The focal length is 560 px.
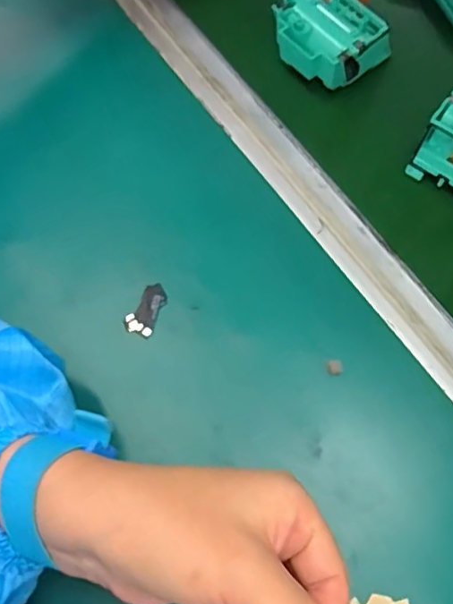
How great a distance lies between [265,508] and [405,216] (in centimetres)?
30.0

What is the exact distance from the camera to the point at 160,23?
509 mm

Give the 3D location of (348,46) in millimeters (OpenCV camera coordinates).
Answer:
(94, -190, 445)

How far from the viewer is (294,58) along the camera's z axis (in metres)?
0.469

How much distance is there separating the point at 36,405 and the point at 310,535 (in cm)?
15.3

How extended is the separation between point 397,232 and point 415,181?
4.0 cm

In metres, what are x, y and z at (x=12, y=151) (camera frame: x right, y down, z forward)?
(-0.184, -0.127, 0.521)

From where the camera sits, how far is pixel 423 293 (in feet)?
1.316

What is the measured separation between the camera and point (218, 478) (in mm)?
225

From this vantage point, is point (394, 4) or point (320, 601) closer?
point (320, 601)

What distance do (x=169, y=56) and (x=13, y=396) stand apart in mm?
329

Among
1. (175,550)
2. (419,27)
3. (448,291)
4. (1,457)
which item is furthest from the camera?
(419,27)

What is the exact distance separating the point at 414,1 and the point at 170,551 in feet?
1.722

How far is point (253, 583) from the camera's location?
7.63 inches

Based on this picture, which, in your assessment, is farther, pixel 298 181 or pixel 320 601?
pixel 298 181

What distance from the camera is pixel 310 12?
1.525ft

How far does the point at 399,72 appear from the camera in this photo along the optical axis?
1.606 ft

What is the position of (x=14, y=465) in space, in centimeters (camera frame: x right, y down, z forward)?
(-8.9, 7.1, 24.0)

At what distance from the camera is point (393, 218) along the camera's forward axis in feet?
1.476

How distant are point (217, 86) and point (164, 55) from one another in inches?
2.06

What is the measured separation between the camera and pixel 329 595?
217 millimetres

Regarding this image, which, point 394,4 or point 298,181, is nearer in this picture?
point 298,181

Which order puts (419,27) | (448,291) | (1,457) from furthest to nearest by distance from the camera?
(419,27) → (448,291) → (1,457)
